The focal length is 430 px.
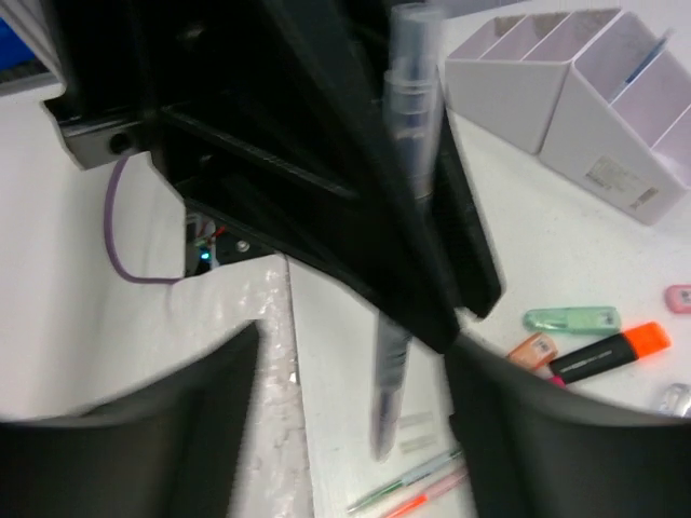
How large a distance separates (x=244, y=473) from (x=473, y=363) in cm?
5.9

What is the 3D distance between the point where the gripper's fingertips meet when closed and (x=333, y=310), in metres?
0.31

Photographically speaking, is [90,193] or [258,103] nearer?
[258,103]

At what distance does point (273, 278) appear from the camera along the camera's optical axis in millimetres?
476

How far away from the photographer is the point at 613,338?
389 millimetres

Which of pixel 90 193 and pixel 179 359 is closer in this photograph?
pixel 179 359

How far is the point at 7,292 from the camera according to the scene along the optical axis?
1.717ft

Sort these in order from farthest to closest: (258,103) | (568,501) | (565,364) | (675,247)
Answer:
1. (675,247)
2. (565,364)
3. (258,103)
4. (568,501)

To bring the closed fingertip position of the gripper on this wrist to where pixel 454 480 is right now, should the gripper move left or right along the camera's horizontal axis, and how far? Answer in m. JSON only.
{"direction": "right", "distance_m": 0.025}

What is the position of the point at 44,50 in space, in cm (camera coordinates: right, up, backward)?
(-43.4, 30.2, -58.9)

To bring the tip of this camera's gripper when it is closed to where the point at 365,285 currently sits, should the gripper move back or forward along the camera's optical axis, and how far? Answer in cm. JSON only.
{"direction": "back", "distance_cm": 5.6}

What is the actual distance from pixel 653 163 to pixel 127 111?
439 millimetres

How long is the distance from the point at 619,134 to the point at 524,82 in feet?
0.35

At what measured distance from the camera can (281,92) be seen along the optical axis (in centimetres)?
7.7

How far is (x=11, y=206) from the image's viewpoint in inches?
23.02

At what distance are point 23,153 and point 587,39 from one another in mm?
767

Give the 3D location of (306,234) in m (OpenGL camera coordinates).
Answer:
(-0.011, 0.007, -0.097)

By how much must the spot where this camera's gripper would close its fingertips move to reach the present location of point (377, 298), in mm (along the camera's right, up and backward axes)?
(6, 11, 56)

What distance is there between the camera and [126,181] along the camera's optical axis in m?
0.57

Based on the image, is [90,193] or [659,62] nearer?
[659,62]

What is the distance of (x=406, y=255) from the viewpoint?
3.17 inches

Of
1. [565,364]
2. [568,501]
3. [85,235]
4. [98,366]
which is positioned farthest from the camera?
[85,235]

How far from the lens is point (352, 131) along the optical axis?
0.07 meters

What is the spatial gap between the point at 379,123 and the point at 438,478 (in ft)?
1.22

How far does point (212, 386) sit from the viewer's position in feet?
0.29

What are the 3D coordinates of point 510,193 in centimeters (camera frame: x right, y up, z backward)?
(17.9, 8.3, -48.6)

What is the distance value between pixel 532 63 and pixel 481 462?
0.43 meters
